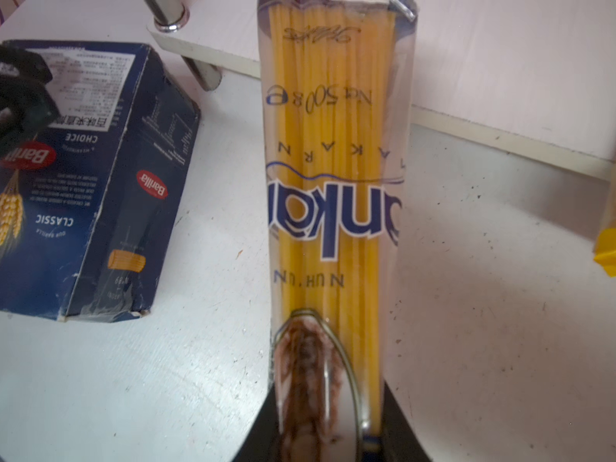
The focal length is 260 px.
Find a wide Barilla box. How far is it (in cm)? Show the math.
Location: (74, 204)
Opposite edges: (45, 317), (110, 42)
Size in the image = sqrt((110 - 45)**2 + (317 - 42)**2) = 283 px
True size ~ 19.4 cm
Depth = focal length * true size / size in the image = 260 * 19.4 / 283 = 17.8 cm
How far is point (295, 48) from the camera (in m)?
0.07
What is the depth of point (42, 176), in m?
0.18
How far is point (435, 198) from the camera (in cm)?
22.5
